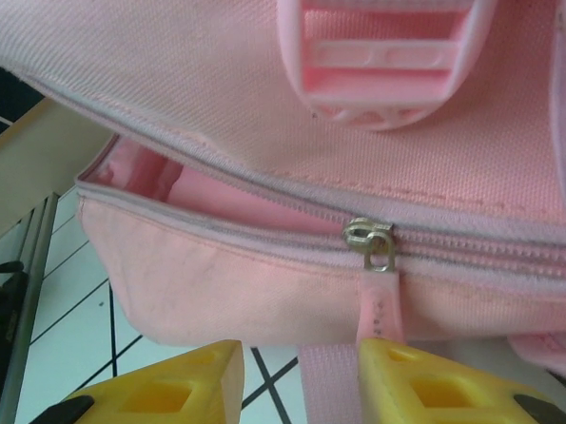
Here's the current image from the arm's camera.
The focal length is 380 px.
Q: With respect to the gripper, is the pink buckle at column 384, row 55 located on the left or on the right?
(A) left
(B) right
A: B
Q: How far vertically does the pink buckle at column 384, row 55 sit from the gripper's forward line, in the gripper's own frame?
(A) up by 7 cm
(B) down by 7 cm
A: A
